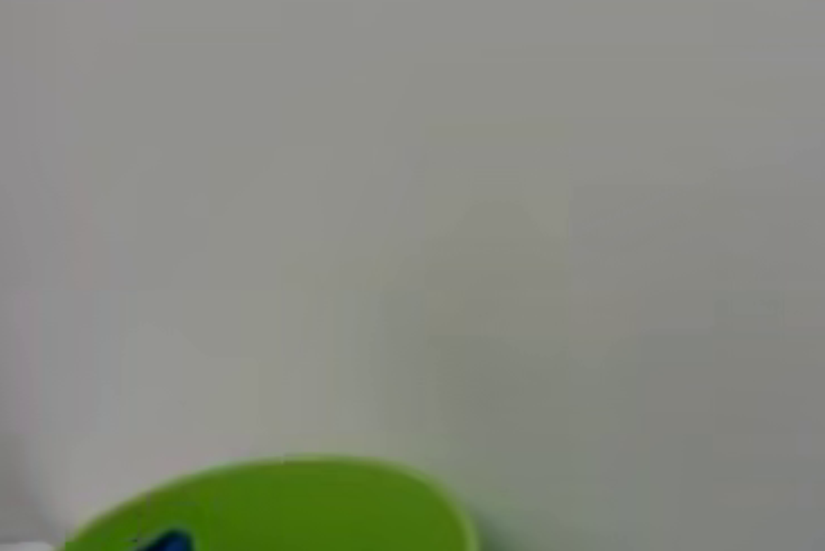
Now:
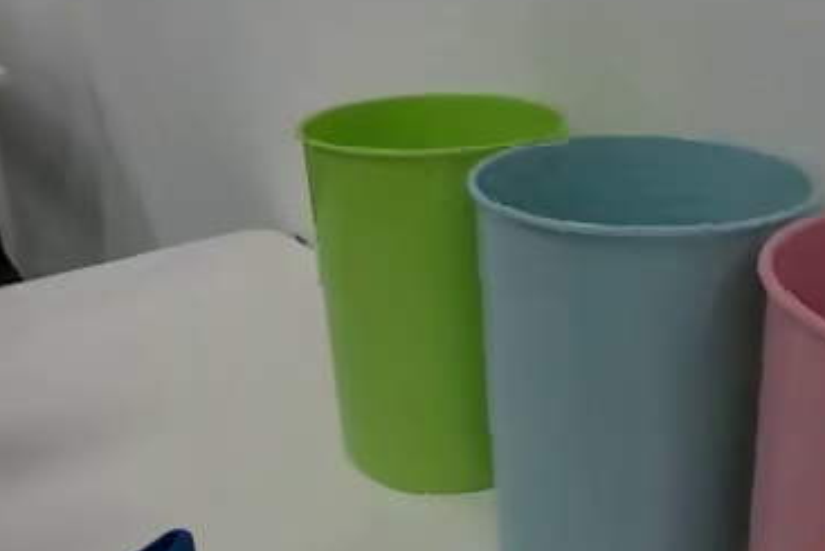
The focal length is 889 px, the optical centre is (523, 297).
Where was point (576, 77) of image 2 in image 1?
[480, 446]
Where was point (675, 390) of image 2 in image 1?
out of view
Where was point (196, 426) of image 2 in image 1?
out of view
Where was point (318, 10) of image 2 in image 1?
[98, 287]
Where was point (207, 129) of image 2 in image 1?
out of view
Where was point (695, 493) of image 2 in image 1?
out of view
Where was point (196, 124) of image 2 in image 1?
out of view
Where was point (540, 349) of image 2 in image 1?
out of view
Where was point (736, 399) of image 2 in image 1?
out of view
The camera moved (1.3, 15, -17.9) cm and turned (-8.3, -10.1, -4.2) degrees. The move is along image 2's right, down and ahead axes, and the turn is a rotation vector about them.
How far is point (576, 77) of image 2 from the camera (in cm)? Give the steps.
Same point in image 1: (480, 446)
Lens distortion: small
Without the rotation = (480, 446) rotated by (8.3, 10.1, 4.2) degrees = (631, 318)
Disparity in y = 318 - 77 = 241 px
Pixels from centre = 318 - 297 = 21 px
Depth = (focal length · move down - pixels from centre · move ahead) / disparity = (889 · 15 - 21 · (-17.9)) / 241 = (13335 - (-375.9)) / 241 = 13710.9 / 241 = 56.9 cm
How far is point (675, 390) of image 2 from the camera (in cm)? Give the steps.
Same point in image 1: out of view, so can't triangulate
Estimated depth ≈ 37.4 cm
